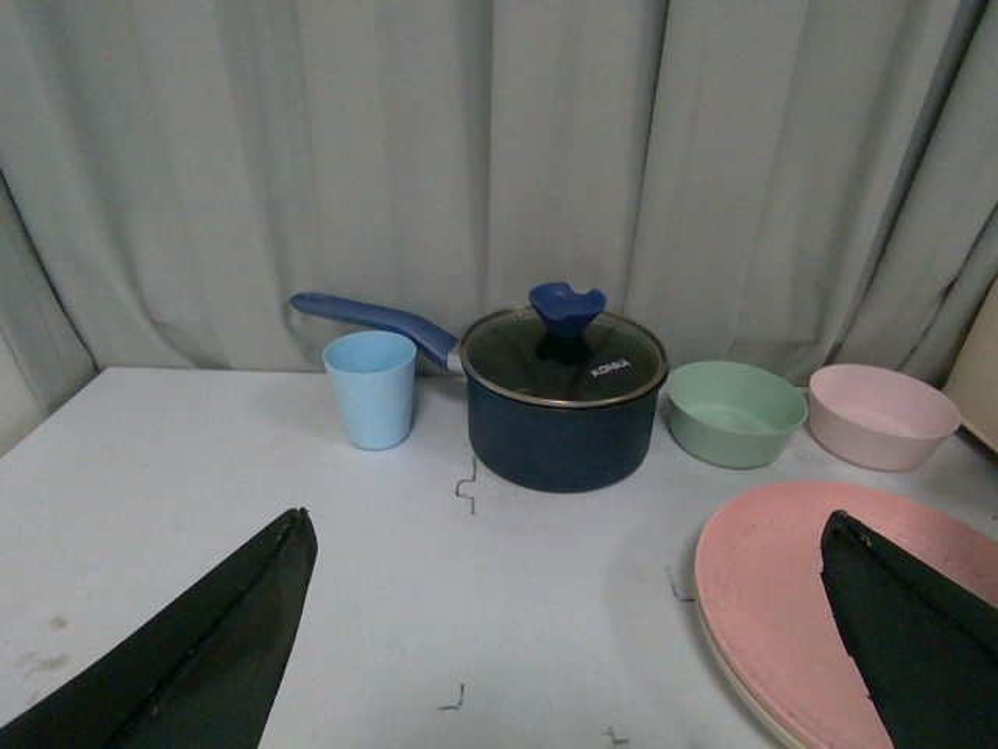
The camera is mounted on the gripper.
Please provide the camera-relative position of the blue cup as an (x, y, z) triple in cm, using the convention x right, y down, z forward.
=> [-9.9, 2.8, 51.9]
